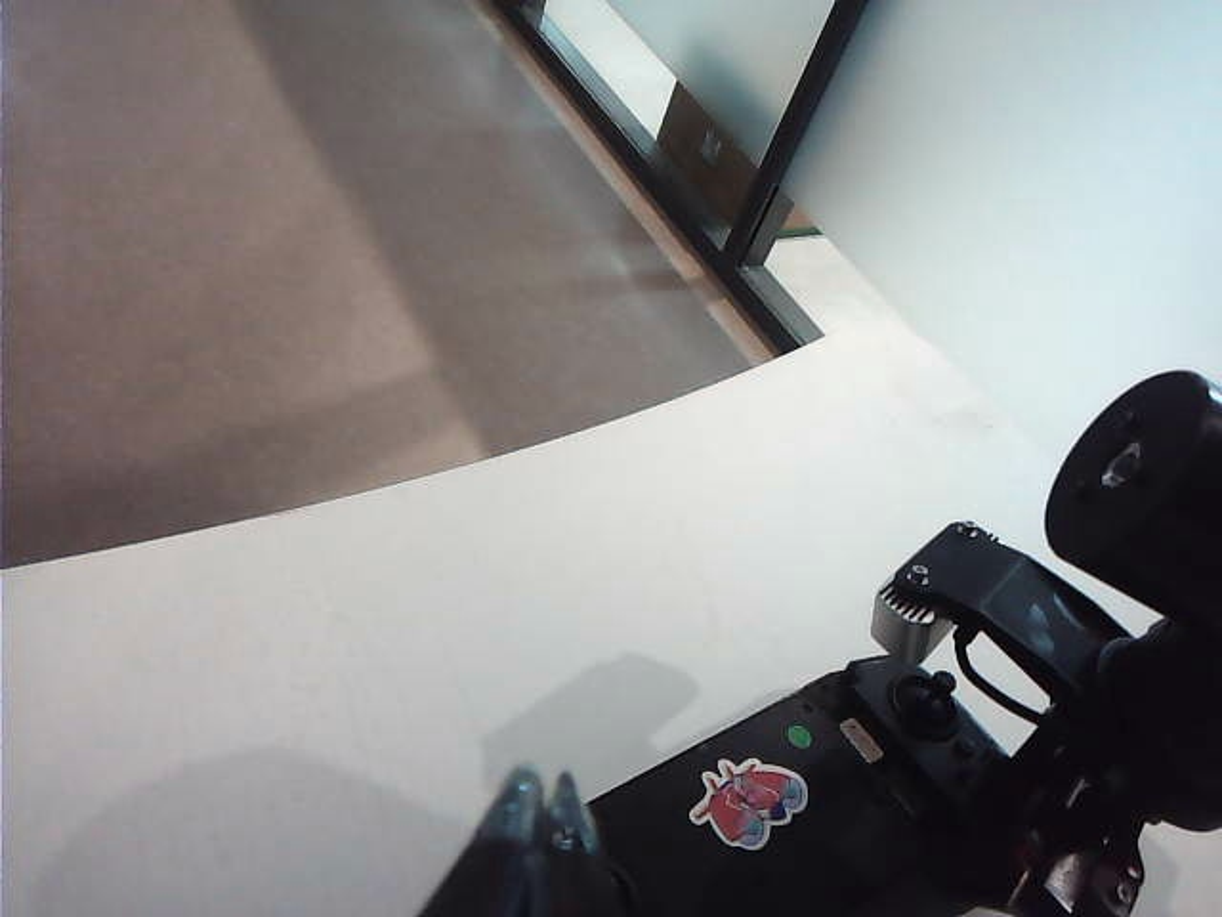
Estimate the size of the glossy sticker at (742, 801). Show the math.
Actual size ≈ 3.5 cm
Edges: (705, 790), (790, 817)
Size in pixels = √((790 − 705)² + (817 − 790)²) = 89 px
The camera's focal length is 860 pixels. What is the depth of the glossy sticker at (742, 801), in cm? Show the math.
Distance from the camera = focal length × actual size ÷ size in pixels = 860 × 3.5 ÷ 89 = 33.8 cm
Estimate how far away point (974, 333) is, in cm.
143.9
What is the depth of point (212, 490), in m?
1.250
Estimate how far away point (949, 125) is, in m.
1.393
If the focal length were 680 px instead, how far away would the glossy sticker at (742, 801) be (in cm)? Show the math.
Distance from the camera = focal length × actual size ÷ size in pixels = 680 × 3.5 ÷ 89 = 26.7 cm
